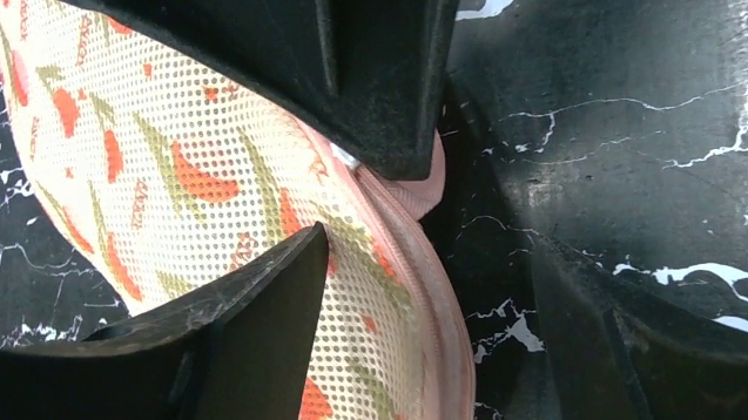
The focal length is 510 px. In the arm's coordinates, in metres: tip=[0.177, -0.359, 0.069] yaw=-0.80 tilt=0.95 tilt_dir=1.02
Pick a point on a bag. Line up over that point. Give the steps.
Bag: at (181, 174)
Going straight down, the gripper lands at: (427, 246)
Offset right in the picture: about -0.090 m
Offset up in the picture: about 0.022 m
Picture right, in the arm's axes = (cos(yaw), sin(yaw)) = (cos(-0.80), sin(-0.80)) = (0.697, -0.717)
Picture up, in the arm's axes = (-sin(yaw), cos(yaw)) = (0.717, 0.697)
Move = offset right * picture right + offset up * picture up = -0.090 * (0.697, -0.717) + 0.022 * (0.717, 0.697) = (-0.047, 0.080) m
New position = tip + move = (0.177, -0.359) + (-0.047, 0.080) = (0.130, -0.279) m
Length of the move = sqrt((-0.047)^2 + 0.080^2) = 0.093 m
Lined up already (within 0.02 m)? 0.093 >= 0.02, so no
